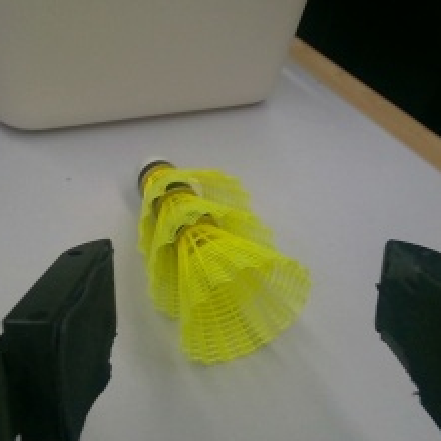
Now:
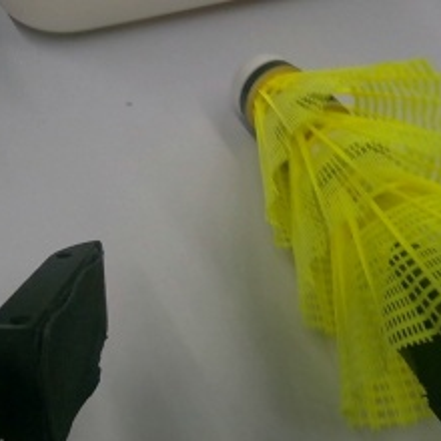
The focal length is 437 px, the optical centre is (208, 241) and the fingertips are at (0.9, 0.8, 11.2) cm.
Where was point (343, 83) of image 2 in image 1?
[187, 178]
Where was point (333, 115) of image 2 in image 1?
[186, 195]
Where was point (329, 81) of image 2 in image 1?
[185, 175]
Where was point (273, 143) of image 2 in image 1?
[151, 209]
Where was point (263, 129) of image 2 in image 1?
[147, 200]
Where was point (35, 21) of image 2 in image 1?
[10, 121]
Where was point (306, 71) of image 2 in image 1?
[177, 168]
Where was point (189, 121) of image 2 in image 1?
[106, 193]
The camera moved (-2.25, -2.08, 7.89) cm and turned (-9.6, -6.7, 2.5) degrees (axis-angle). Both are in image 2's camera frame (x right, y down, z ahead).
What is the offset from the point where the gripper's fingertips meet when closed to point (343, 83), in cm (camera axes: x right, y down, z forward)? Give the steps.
Same point in image 1: (187, 178)
Lens distortion: small
Without the rotation = (187, 178) rotated by (9.6, 6.7, -2.5) degrees = (234, 100)
Parallax in x = 234 - 343 = -109 px
Pixels from centre = 234 - 208 = 26 px
Depth = (focal length * move right - pixels from centre * move ahead) / parallax = (437 * (-2.25) - 26 * 7.89) / (-109) = (-983.25 - 205.14) / (-109) = -1188.39 / (-109) = 10.9 cm
Right of the camera = (x - centre x) * depth / focal length = (343 - 208) * 10.9 / 437 = 3.4 cm
Down from the camera = (y - centre y) * depth / focal length = (83 - 241) * 10.9 / 437 = -3.9 cm
From the fingertips = (right, down, depth) - fingertips = (3.4, -3.9, 10.9) - (0.9, 0.8, 11.2) = (2.5, -4.7, -0.3) cm
Is that point where the fingertips would close? no
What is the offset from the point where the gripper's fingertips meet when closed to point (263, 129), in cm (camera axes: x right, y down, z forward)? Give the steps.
Same point in image 1: (147, 200)
Lens distortion: small
Without the rotation = (147, 200) rotated by (9.6, 6.7, -2.5) degrees = (194, 127)
Parallax in x = 194 - 263 = -69 px
Pixels from centre = 194 - 208 = -14 px
Depth = (focal length * move right - pixels from centre * move ahead) / parallax = (437 * (-2.25) - (-14) * 7.89) / (-69) = (-983.25 - (-110.46)) / (-69) = -872.79 / (-69) = 12.6 cm
Right of the camera = (x - centre x) * depth / focal length = (263 - 208) * 12.6 / 437 = 1.6 cm
Down from the camera = (y - centre y) * depth / focal length = (129 - 241) * 12.6 / 437 = -3.2 cm
From the fingertips = (right, down, depth) - fingertips = (1.6, -3.2, 12.6) - (0.9, 0.8, 11.2) = (0.7, -4.0, 1.4) cm
Is that point where the fingertips would close? no
